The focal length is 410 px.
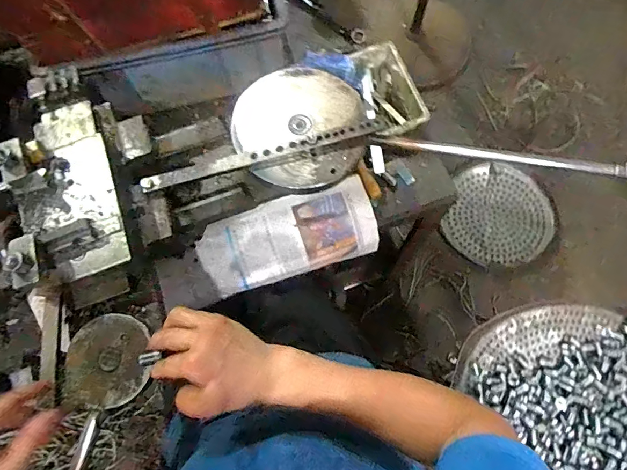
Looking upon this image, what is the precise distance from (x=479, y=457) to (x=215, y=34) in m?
0.663

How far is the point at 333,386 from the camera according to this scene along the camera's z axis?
38.5 centimetres

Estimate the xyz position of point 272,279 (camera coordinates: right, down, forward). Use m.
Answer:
(-0.065, 0.071, 0.660)

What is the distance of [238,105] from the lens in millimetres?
599

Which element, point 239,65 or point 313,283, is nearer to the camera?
point 239,65

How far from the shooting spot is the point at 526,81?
1.554 m

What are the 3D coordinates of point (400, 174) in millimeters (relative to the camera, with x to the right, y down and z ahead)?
(151, -106, 716)

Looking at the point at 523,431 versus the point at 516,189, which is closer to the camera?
the point at 523,431

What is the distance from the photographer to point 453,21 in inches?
68.17

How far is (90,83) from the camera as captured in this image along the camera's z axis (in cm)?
61.8

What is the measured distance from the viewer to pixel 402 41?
1.679 metres

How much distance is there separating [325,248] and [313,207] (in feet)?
0.223

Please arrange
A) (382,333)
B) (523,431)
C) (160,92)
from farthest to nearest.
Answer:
(382,333) → (160,92) → (523,431)

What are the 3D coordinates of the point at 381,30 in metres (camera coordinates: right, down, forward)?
(0.319, -0.951, 1.915)

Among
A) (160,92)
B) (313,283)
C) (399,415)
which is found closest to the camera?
(399,415)

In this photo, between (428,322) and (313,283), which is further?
(428,322)

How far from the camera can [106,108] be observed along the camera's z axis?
0.607m

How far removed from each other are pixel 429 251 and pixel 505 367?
76.4 cm

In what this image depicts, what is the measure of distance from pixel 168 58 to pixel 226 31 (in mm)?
104

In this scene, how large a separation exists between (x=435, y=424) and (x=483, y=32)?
1842 mm

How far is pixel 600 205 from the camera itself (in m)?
1.446

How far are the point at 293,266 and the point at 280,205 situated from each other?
10.0 cm

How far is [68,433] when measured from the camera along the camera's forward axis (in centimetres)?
45.3
